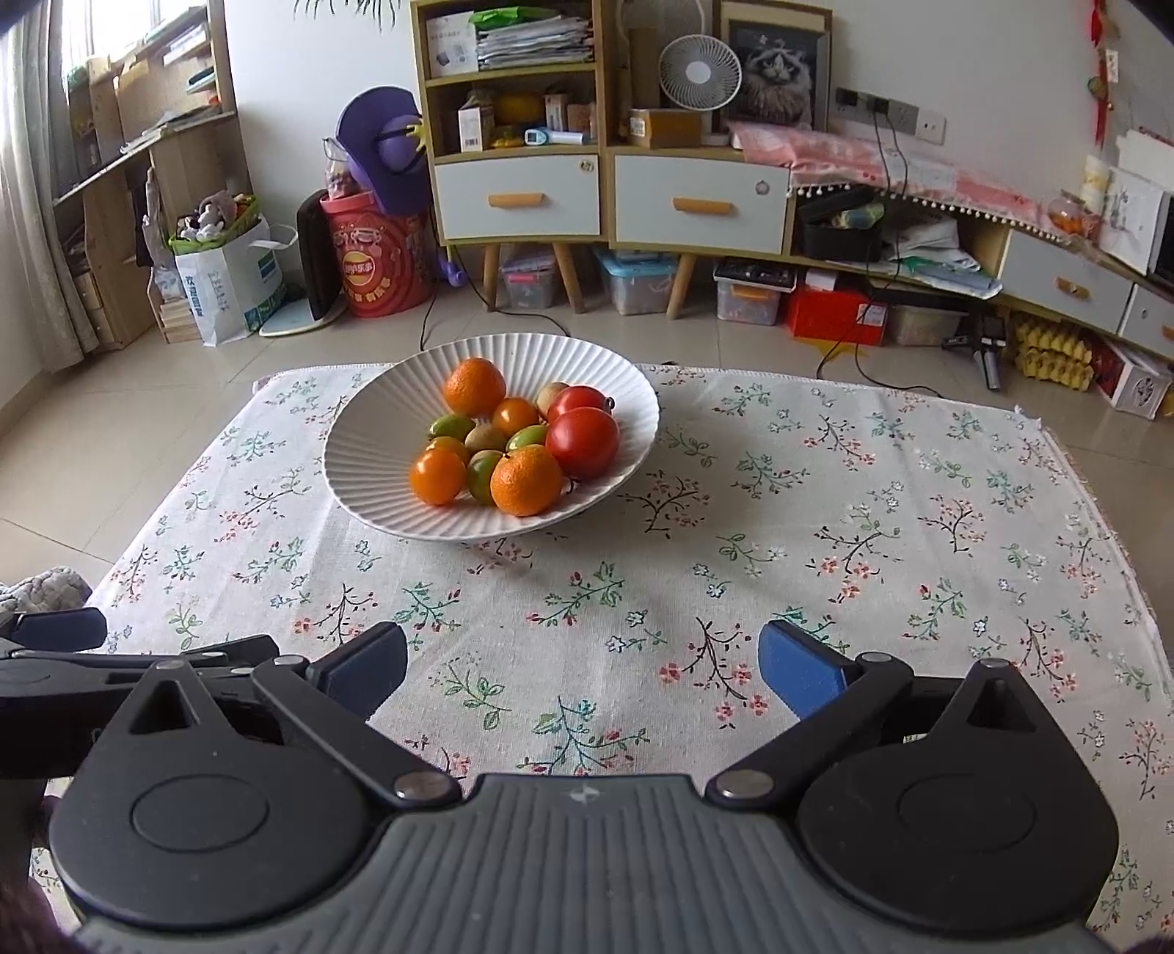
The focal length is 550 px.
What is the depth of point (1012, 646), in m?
0.23
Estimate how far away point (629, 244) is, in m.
1.07
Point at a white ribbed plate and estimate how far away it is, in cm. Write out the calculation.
Position in the image: (376, 439)
Opposite edges: (324, 466), (658, 406)
Apparent span = sqrt((658 - 324)^2 + (466 - 406)^2) = 339 px
Actual span ≈ 20.4 cm
Distance = focal length * actual span / apparent span = 550 * 20.4 / 339 = 33.1 cm
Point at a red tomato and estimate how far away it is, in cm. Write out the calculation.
Position in the image: (585, 435)
Opposite edges: (565, 412), (606, 470)
Apparent span = sqrt((606 - 565)^2 + (470 - 412)^2) = 71 px
Actual span ≈ 3.8 cm
Distance = focal length * actual span / apparent span = 550 * 3.8 / 71 = 29.4 cm
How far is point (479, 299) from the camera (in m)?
1.32
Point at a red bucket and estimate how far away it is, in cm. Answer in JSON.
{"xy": [381, 249], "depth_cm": 119.1}
